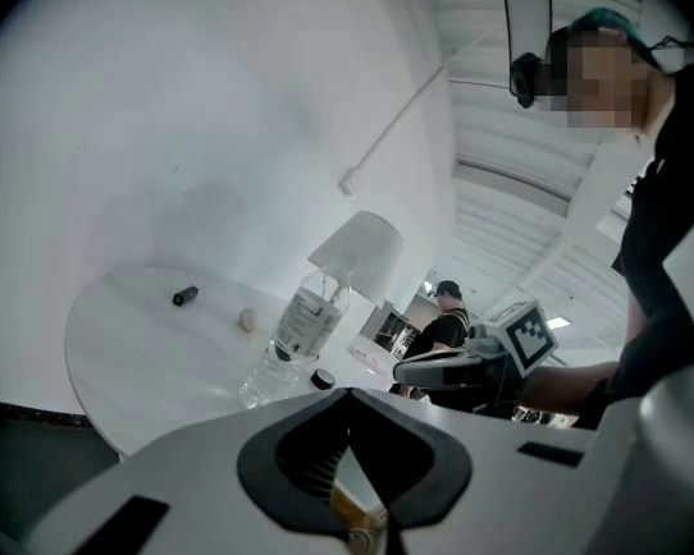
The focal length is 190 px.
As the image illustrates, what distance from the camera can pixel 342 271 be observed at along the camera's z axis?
222 mm

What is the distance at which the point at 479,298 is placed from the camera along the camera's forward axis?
13.705ft

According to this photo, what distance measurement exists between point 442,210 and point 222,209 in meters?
2.066

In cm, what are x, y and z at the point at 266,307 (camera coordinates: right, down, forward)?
(-26.2, 9.6, 59.9)

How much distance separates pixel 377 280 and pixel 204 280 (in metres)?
0.471

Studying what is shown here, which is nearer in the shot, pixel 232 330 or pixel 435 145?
pixel 232 330

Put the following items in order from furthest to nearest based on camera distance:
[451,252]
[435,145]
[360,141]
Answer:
1. [451,252]
2. [435,145]
3. [360,141]

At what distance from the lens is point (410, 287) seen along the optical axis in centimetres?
214.6

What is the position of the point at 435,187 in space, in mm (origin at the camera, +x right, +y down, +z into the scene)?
(776, -807, 1552)

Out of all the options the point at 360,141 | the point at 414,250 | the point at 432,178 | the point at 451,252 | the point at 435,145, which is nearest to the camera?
the point at 360,141

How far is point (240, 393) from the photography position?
209 mm

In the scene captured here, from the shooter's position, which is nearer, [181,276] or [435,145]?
[181,276]

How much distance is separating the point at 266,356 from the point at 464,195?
264.8cm

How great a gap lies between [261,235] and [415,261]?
1620 mm

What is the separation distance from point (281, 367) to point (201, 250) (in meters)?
0.502

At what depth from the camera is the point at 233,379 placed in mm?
230

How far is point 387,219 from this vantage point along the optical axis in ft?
3.849

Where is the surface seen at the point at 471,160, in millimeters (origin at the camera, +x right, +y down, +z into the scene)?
(1252, -1217, 1625)

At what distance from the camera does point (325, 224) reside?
2.725ft

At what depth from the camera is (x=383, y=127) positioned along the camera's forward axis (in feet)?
2.663

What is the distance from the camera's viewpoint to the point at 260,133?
482mm

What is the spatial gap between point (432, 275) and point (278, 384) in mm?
4856

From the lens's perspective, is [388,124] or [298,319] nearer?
[298,319]
